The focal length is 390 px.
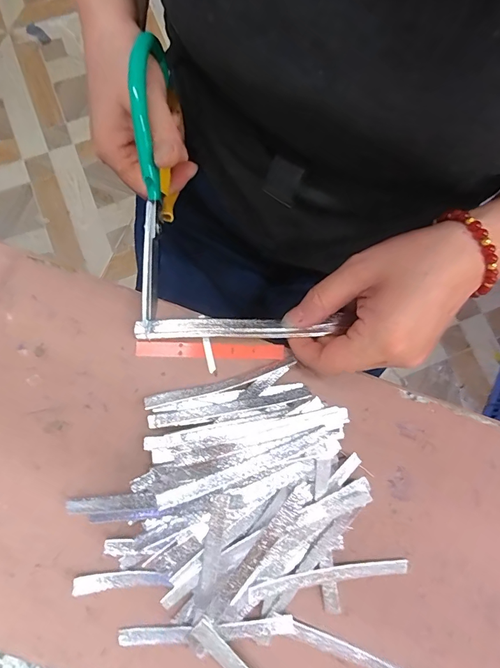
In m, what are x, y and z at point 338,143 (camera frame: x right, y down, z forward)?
(0.057, -0.124, 0.256)

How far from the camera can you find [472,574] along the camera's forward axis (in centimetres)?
25.4

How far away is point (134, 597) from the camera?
0.238 m

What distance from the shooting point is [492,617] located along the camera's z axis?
0.247 m

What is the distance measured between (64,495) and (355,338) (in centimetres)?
20.6

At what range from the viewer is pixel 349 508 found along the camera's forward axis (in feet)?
0.772

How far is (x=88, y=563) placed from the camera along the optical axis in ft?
0.787

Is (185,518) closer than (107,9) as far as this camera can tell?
Yes

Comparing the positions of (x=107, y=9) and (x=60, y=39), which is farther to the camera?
(x=60, y=39)

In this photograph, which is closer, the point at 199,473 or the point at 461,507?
the point at 199,473

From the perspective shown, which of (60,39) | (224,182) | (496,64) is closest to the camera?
(496,64)

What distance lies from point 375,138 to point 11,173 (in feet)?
3.760

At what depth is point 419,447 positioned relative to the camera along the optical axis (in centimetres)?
26.8

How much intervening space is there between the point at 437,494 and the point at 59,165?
3.871 ft

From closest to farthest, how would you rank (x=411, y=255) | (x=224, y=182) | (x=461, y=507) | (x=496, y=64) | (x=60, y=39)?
(x=496, y=64)
(x=411, y=255)
(x=461, y=507)
(x=224, y=182)
(x=60, y=39)

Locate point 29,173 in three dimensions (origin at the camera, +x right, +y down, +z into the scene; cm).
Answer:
(-61.0, -44.3, 105.8)

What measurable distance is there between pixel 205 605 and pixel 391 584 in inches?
4.70

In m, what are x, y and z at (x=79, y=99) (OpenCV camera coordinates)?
(-0.498, -0.685, 1.122)

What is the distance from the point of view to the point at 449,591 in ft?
0.823

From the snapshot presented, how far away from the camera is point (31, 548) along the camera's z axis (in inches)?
9.48

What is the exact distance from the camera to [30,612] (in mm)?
232

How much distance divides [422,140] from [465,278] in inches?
3.23

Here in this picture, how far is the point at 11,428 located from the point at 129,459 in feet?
0.262
